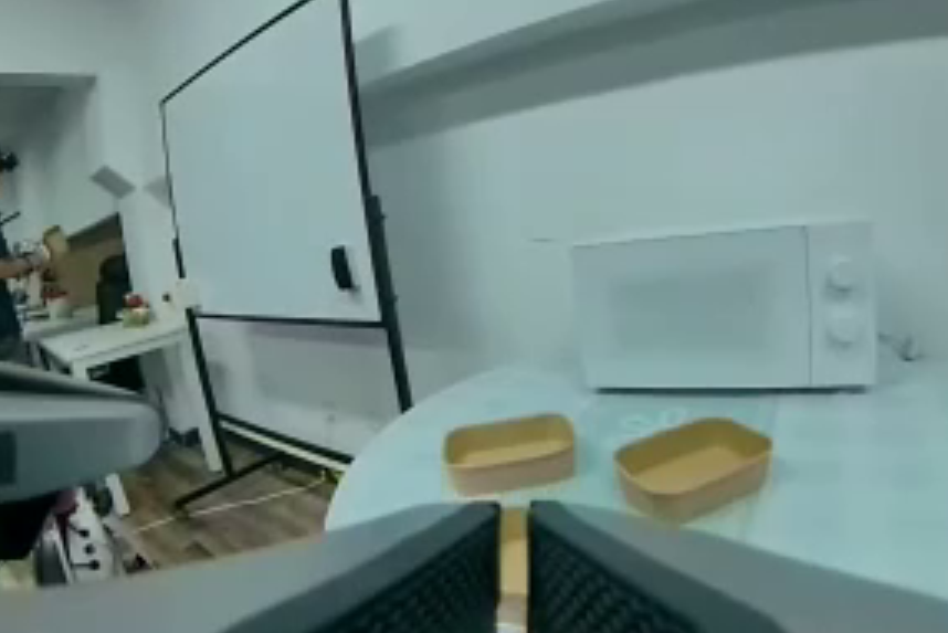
the microwave located at (x=737, y=306) z-depth: 70.0 cm
true length of the microwave located at (x=737, y=306): 44.4 cm
